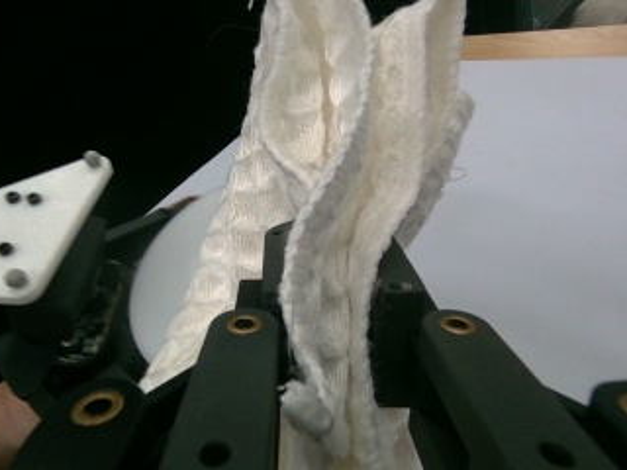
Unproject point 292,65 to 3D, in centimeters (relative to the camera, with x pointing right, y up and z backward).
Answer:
(-0.5, 4.2, -10.5)

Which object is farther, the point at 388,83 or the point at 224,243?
the point at 224,243

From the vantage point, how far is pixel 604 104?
1.093ft

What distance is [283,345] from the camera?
0.075m

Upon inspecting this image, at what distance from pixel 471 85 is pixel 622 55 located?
0.393 ft

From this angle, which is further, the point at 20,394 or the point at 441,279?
the point at 441,279

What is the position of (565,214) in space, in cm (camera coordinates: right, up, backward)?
(16.0, 1.3, -27.8)

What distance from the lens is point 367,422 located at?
3.10 inches

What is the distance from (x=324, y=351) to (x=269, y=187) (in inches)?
2.00

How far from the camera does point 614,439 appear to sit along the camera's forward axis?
0.178ft

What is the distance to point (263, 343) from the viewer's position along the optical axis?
0.067m

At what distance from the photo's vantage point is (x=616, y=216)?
10.38 inches

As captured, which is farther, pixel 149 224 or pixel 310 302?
pixel 149 224

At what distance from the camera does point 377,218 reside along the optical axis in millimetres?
88

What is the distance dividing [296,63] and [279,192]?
0.033 metres

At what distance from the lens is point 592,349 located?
21.8 cm

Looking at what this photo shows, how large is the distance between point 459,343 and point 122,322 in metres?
0.142
